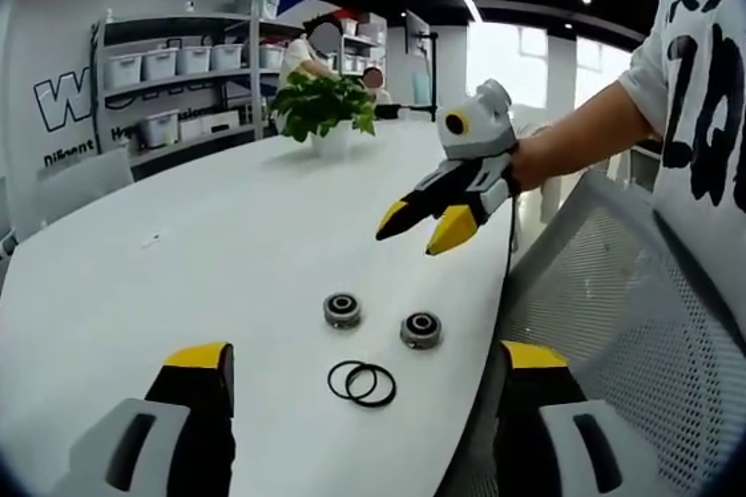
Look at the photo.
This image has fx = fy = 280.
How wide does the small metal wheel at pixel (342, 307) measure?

Just about 38 mm.

